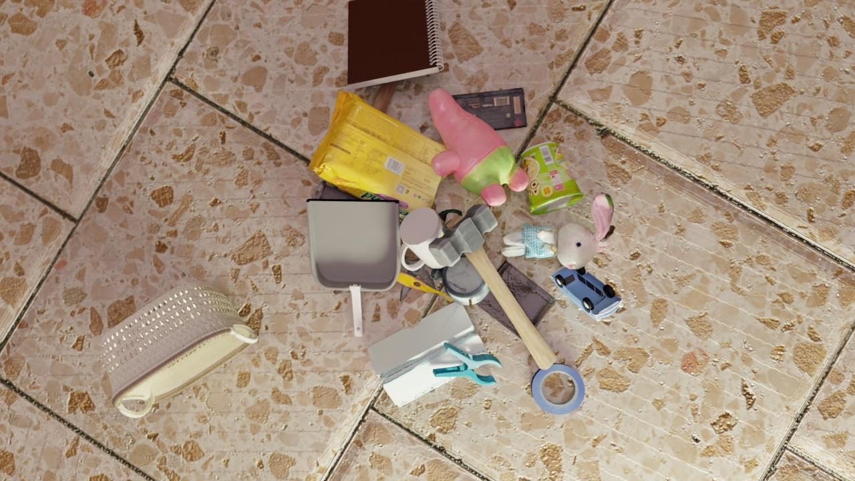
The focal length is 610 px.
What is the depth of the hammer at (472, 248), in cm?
105.4
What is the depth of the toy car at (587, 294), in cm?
106.2
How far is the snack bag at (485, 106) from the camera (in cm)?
114.3
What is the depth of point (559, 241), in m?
1.016
